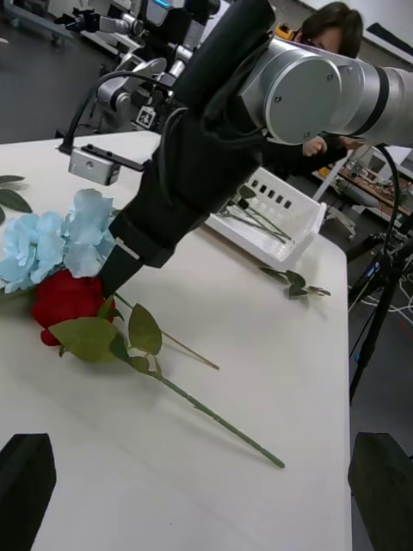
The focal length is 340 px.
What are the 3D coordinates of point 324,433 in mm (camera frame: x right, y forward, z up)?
(152, 424, -200)

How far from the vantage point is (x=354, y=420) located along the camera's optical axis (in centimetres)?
163.6

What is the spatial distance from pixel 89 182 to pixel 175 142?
1.307 feet

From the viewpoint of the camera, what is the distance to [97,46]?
4.75 m

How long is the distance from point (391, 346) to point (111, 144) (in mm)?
2309

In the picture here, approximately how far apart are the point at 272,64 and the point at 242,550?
397 mm

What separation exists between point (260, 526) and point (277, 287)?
41.9cm

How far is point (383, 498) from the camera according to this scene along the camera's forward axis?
0.09 metres

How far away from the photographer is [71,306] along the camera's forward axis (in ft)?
1.06

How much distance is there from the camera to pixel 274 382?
1.490 feet

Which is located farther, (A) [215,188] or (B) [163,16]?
(B) [163,16]

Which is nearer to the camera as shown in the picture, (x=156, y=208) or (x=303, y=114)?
(x=303, y=114)

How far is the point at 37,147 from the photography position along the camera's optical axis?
0.66 meters

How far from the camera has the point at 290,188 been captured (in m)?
0.84

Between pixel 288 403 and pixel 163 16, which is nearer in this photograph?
pixel 288 403

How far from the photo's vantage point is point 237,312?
53.7 cm

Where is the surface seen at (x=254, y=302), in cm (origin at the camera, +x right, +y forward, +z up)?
(8.5, 58.2, -4.6)
